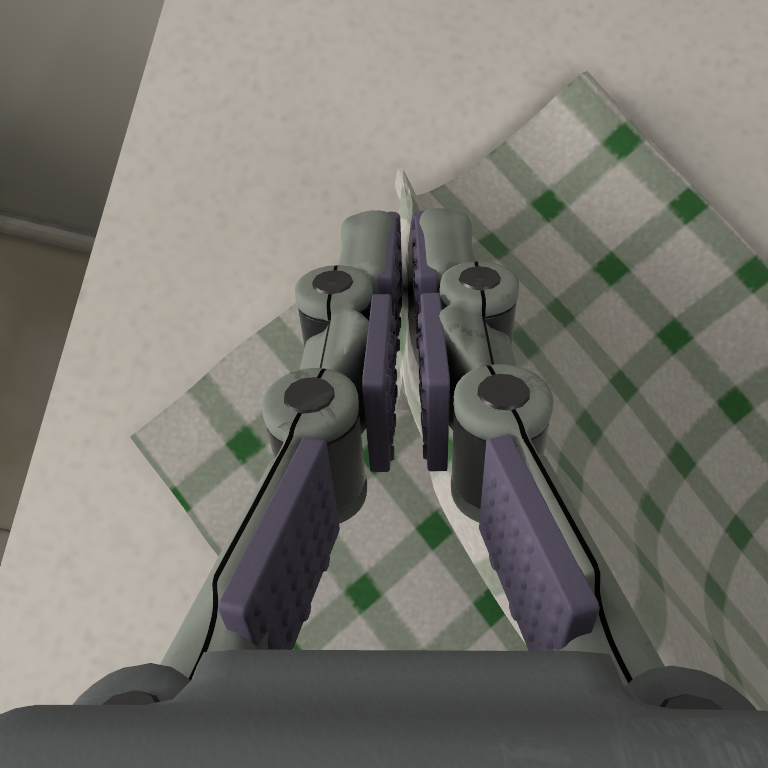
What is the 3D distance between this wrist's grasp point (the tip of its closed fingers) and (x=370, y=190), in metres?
0.113

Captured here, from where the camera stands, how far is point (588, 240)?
0.234 m

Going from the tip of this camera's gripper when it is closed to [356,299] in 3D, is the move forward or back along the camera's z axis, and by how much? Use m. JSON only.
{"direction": "back", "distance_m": 0.022}

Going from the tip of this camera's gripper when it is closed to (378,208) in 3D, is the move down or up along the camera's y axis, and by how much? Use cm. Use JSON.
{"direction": "up", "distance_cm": 4.6}

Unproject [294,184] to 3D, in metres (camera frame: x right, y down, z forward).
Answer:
(-0.034, -0.075, 0.236)

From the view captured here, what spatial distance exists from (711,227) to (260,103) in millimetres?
172

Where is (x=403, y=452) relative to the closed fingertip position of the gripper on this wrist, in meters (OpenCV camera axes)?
(0.002, 0.045, 0.089)

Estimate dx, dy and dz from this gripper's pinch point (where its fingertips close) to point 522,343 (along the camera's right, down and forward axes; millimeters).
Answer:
(37, 8, 53)

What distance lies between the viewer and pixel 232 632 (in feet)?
0.246

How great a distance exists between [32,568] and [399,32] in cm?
23.8

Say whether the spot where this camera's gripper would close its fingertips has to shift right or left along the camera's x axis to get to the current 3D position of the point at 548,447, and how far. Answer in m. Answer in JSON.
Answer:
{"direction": "right", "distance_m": 0.038}

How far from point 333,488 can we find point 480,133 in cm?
19.0

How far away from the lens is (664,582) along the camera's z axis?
6.80 inches

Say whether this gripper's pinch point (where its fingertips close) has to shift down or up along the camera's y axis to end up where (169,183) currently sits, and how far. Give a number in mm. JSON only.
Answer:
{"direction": "up", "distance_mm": 54}

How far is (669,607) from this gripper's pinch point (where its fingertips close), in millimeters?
107

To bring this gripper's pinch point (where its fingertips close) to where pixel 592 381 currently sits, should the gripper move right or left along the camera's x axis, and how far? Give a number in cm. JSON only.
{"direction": "right", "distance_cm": 6.4}

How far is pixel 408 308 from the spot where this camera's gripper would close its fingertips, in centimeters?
1.1

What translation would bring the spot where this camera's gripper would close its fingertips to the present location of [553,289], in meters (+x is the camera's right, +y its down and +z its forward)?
(0.055, -0.013, 0.084)

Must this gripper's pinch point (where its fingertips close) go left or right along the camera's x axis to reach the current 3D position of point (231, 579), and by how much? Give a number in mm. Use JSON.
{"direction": "left", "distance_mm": 23}

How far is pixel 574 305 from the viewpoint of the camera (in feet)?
0.736
